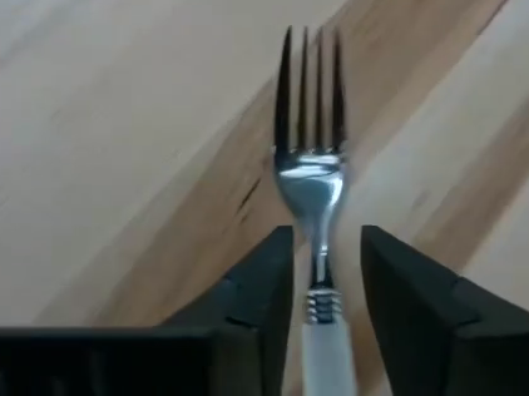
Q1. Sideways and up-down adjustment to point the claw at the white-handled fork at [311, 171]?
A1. 0.5cm left, 1.3cm up.

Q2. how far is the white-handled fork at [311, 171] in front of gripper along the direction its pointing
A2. 2.3cm.

